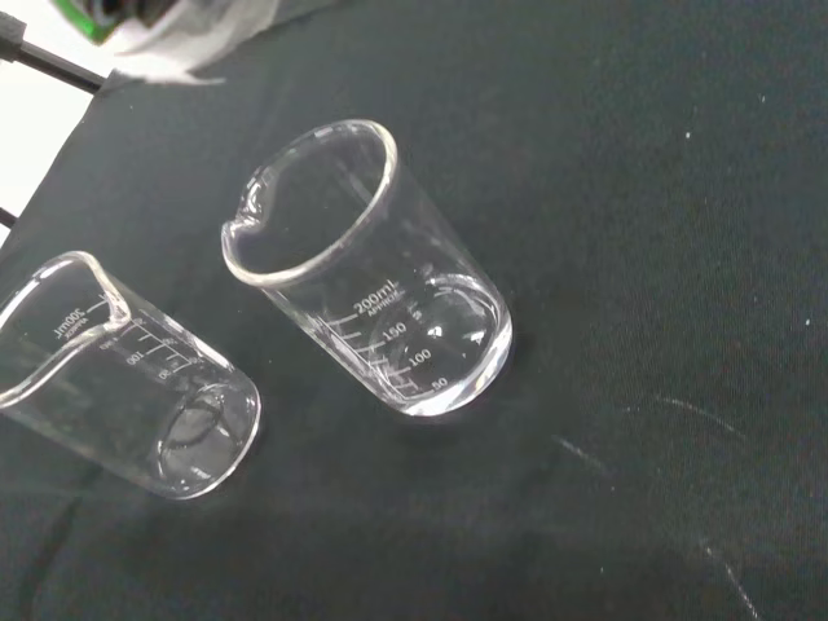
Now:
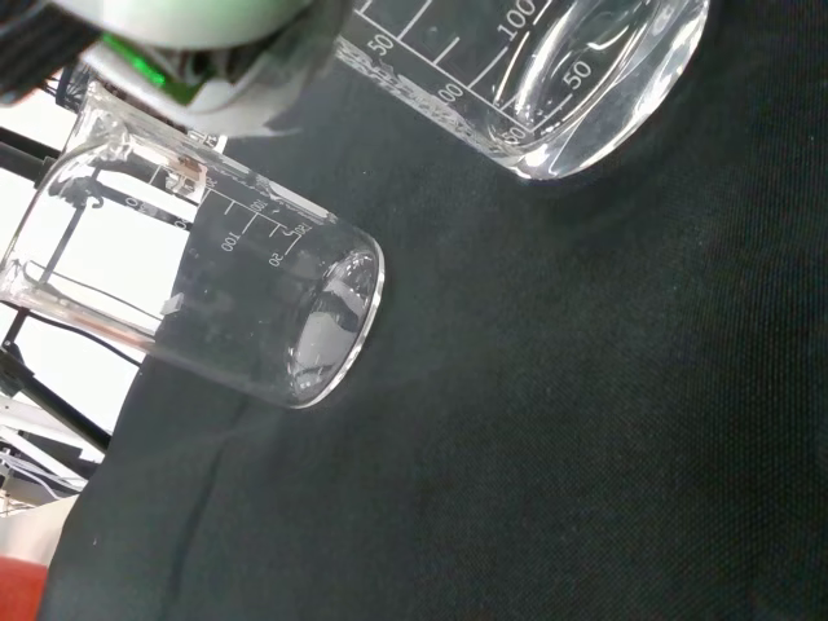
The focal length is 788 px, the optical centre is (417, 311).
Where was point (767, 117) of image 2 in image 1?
[528, 440]
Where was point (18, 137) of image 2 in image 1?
out of view
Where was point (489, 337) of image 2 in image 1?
[349, 502]
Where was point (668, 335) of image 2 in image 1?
[463, 546]
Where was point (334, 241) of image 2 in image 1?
[231, 388]
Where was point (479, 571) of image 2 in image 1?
out of view
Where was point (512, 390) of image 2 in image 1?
[364, 545]
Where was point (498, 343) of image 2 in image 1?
[356, 509]
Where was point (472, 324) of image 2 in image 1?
[337, 488]
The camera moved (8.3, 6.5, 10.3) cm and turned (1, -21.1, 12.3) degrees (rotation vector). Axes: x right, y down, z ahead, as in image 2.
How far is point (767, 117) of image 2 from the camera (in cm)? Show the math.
In image 1: (528, 440)
Lens distortion: small
With the camera's turn undone = (528, 440) rotated by (-1, 21.1, -12.3) degrees = (887, 409)
Disparity in y = 409 − 117 = 292 px
Pixels from centre = 409 − 311 = 98 px
Depth = (focal length × move down − pixels from centre × move ahead) ÷ disparity = (788 × 6.5 − 98 × 10.3) ÷ 292 = (5122 − 1009.4) ÷ 292 = 4112.6 ÷ 292 = 14.1 cm
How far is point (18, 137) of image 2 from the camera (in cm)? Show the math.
In image 1: out of view, so can't triangulate
Estimated depth ≈ 75.7 cm
